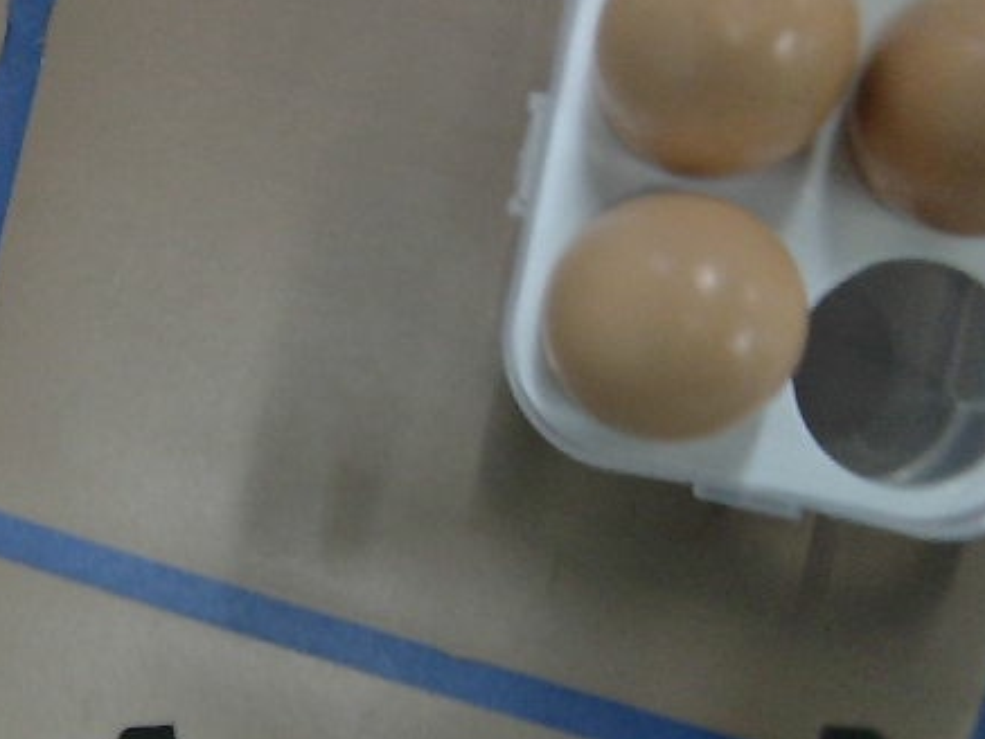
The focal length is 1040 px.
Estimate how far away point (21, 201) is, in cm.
22.8
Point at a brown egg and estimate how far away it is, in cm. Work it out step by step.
Position in the image: (677, 325)
Edges: (585, 407), (767, 225)
Span in the image = sqrt((767 - 585)**2 + (407 - 225)**2) = 257 px
Physical span ~ 4.0 cm
Depth = focal length * physical span / span in the image = 1040 * 4.0 / 257 = 16.2 cm
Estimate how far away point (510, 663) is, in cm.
22.8
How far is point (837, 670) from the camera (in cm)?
22.3
